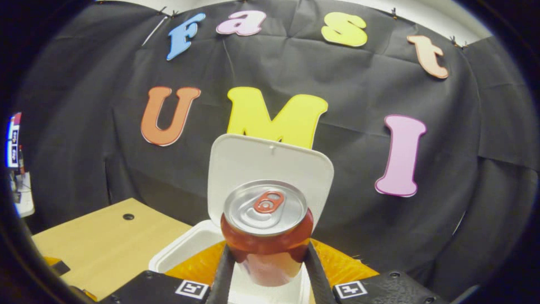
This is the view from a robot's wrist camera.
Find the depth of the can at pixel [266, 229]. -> ~9 centimetres
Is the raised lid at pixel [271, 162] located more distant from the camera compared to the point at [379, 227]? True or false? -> false
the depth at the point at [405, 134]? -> ~45 centimetres
